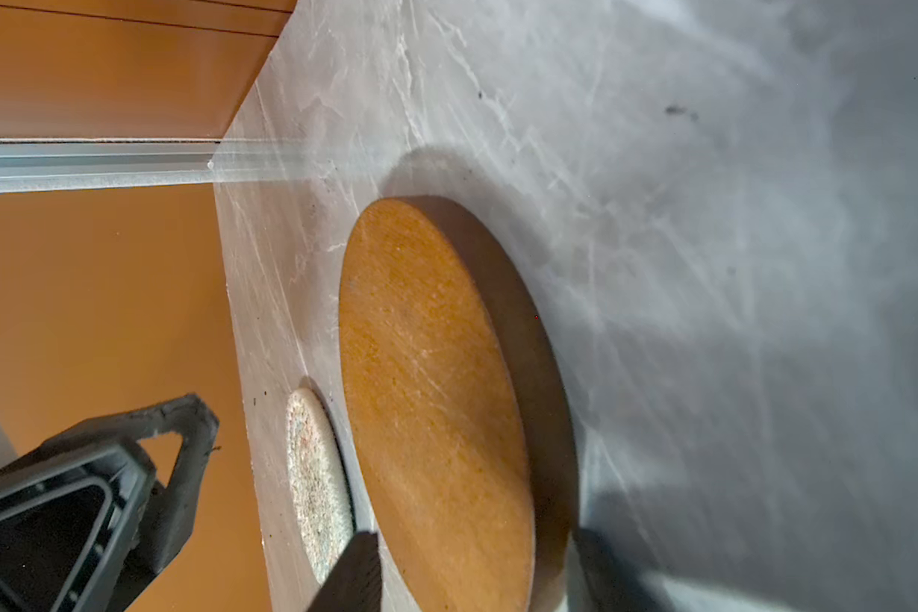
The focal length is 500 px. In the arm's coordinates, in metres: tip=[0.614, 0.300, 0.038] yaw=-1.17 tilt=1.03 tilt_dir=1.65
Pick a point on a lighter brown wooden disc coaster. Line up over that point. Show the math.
Lighter brown wooden disc coaster: at (457, 410)
Spot straight below the gripper: (509, 541)
Error right in the image: about -0.018 m
Error up in the image: about 0.019 m
Image right, in the arm's axes = (cos(yaw), sin(yaw)) = (cos(-1.17), sin(-1.17)) = (0.390, -0.921)
Image up, in the arm's axes = (-sin(yaw), cos(yaw)) = (0.921, 0.390)
Move = error right * image right + error up * image up = -0.018 * (0.390, -0.921) + 0.019 * (0.921, 0.390) = (0.010, 0.024) m
New position = tip + move = (0.614, 0.300) + (0.010, 0.024) = (0.624, 0.324) m
Length of the move = sqrt(0.010^2 + 0.024^2) = 0.026 m
Already lined up (within 0.02 m)? 0.026 >= 0.02, so no
